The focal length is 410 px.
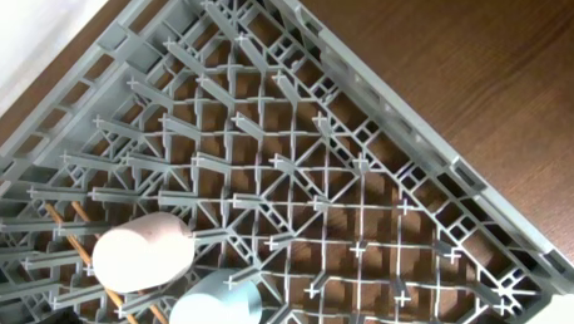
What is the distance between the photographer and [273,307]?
430 mm

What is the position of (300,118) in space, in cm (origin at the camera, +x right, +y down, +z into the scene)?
(1.4, -4.7, 45.3)

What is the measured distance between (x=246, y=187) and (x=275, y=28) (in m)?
0.184

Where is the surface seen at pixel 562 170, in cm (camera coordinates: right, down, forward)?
(26.5, 0.8, 39.8)

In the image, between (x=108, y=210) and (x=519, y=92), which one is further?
(x=108, y=210)

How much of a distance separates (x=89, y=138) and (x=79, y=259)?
5.85 inches

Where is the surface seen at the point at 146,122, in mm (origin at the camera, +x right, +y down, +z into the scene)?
(-170, -47, 487)

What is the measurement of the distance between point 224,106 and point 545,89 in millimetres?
333

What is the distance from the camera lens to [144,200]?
18.78 inches

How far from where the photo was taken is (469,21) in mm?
433

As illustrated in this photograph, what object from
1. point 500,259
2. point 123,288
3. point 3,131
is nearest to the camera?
point 123,288

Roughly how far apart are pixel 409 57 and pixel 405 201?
153 mm

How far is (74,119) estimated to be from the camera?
461 mm

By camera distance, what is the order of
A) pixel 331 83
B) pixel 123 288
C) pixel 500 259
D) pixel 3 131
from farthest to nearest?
pixel 3 131 → pixel 331 83 → pixel 500 259 → pixel 123 288

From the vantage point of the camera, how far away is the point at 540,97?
41.0 cm

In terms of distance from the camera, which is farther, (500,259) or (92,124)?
(92,124)

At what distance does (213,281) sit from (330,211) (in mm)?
141

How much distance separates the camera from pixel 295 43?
462 millimetres

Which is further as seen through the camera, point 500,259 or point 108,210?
point 108,210

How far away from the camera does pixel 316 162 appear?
17.39 inches

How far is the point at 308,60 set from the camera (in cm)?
45.9

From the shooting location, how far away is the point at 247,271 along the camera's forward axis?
426mm

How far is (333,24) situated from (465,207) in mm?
240
